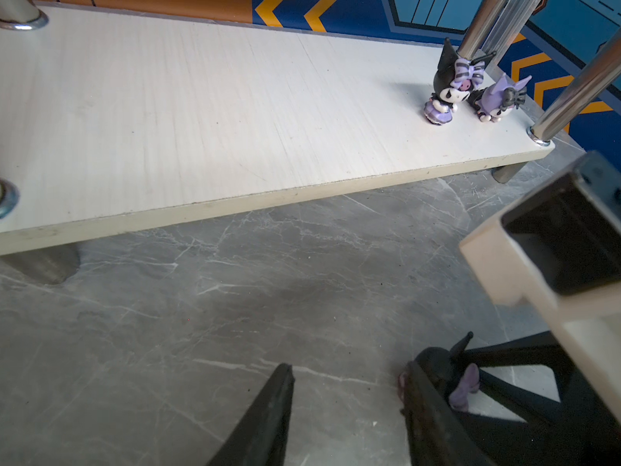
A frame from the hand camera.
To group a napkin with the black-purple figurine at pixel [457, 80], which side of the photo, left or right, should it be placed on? right
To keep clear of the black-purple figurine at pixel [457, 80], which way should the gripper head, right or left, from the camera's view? left
